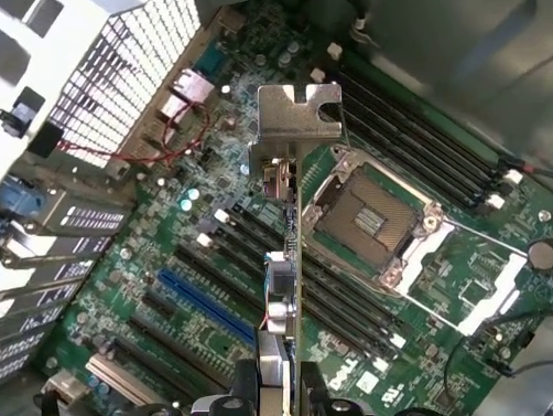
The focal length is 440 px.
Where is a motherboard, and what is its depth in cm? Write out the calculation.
Pixel: (429, 242)
Endpoints: (131, 164), (478, 403)
Apparent size = √((478 − 131)² + (403 − 164)²) = 421 px
Physical size ≈ 29.9 cm
Depth = focal length × physical size / apparent size = 440 × 29.9 / 421 = 31.2 cm
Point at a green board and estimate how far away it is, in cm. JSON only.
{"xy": [164, 223], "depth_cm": 31.7}
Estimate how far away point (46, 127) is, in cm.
17.3
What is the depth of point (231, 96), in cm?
31.1
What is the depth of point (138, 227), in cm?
31.9
